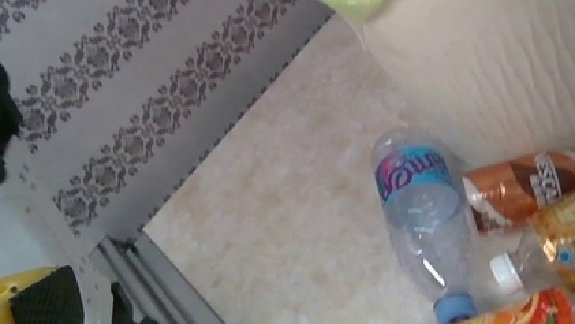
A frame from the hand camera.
In a top-to-bottom list of what's in the photo, would the white cap at (501, 268) be placed ahead of the bottle at (426, 211)? no
To drag a selection box from the center of the white cap at (501, 268) to the center of the bottle at (426, 211) in top-origin pixel coordinates, would the y displacement be negative or positive? negative
